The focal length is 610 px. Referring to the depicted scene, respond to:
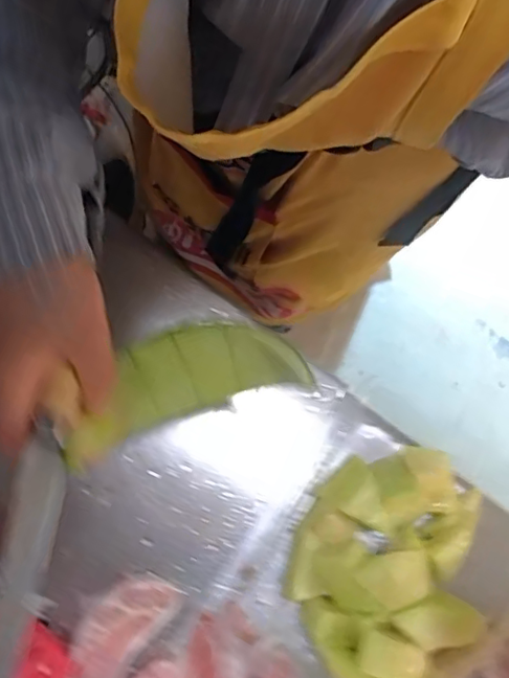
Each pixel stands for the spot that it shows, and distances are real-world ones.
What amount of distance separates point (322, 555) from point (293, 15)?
336mm

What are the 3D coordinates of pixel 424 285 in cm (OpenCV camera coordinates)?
(36.6, -12.2, 137.2)

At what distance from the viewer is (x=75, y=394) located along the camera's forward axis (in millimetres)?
302

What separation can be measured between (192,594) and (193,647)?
0.03 metres

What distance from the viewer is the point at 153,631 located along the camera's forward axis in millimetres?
435

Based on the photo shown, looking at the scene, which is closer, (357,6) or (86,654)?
(357,6)

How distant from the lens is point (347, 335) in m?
1.34

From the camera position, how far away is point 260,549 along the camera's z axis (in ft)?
1.54

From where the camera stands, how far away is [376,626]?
1.437 feet

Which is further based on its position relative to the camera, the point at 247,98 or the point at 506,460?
the point at 506,460

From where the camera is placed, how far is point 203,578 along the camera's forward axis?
455mm

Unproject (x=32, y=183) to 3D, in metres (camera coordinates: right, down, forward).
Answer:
(-0.106, -0.075, 0.276)

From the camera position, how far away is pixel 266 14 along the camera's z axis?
261 millimetres

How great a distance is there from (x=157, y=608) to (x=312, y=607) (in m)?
0.11

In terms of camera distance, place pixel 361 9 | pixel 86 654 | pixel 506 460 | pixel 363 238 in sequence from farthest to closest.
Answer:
pixel 506 460, pixel 363 238, pixel 86 654, pixel 361 9

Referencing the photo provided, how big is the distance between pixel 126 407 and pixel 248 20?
8.25 inches

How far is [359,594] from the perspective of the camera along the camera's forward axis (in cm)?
44.7

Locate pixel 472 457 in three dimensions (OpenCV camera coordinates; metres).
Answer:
(0.435, 0.236, 1.307)

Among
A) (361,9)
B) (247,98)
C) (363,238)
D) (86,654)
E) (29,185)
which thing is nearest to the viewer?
(361,9)

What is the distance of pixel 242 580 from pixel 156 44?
0.37 m

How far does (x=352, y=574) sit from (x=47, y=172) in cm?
31.3

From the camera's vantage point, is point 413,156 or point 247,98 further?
point 413,156

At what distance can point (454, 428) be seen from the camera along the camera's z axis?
4.335 ft
